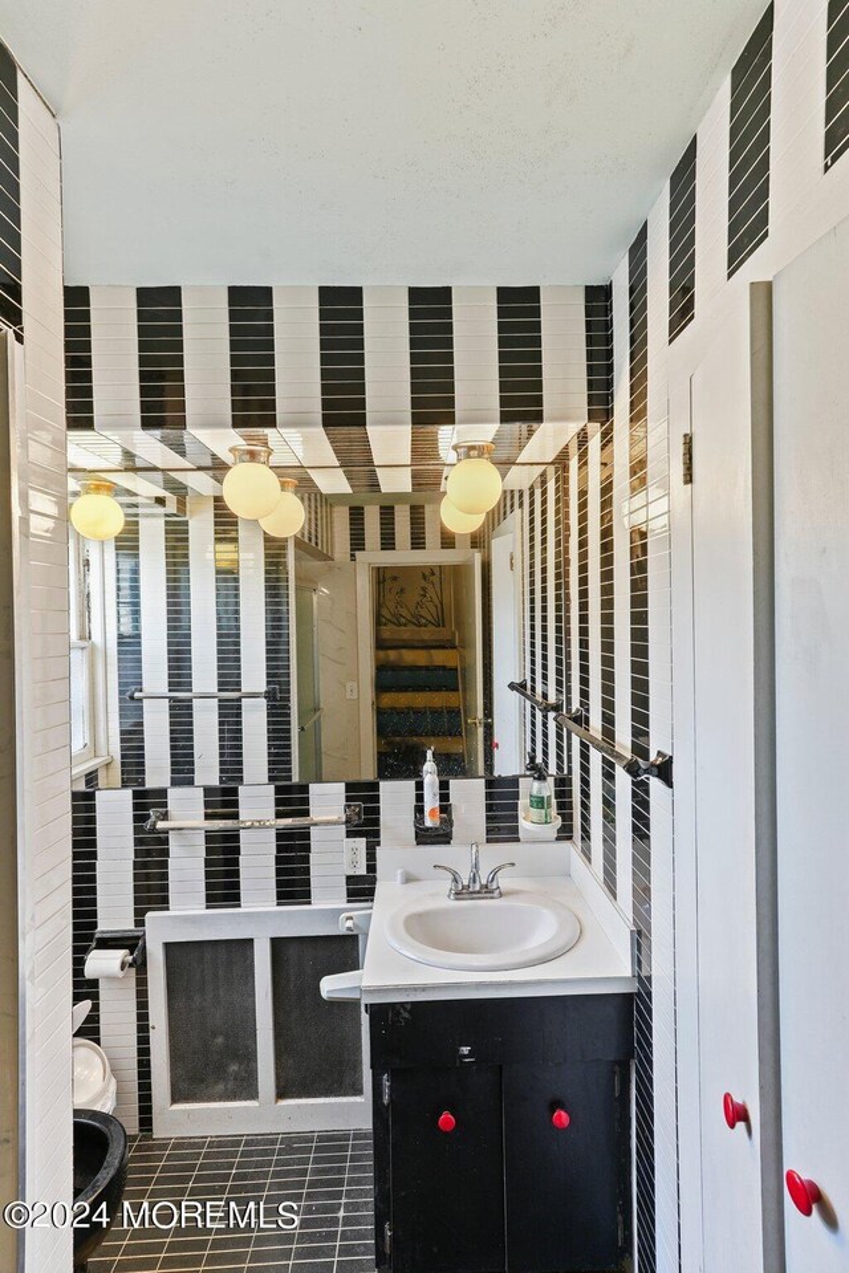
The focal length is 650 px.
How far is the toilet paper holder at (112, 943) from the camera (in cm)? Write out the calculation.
Opposite edges: (86, 952), (145, 951)
True span ≈ 17.6 cm
Span in pixels = √((145 − 86)² + (952 − 951)²) = 59 px
Distance = focal length × true span / span in pixels = 650 × 17.6 / 59 = 193.9 cm
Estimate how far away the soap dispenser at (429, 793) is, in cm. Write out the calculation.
Opposite edges: (429, 748), (432, 829)
True span ≈ 23.2 cm
Span in pixels = √((432 − 429)² + (829 − 748)²) = 81 px
Distance = focal length × true span / span in pixels = 650 × 23.2 / 81 = 186.2 cm
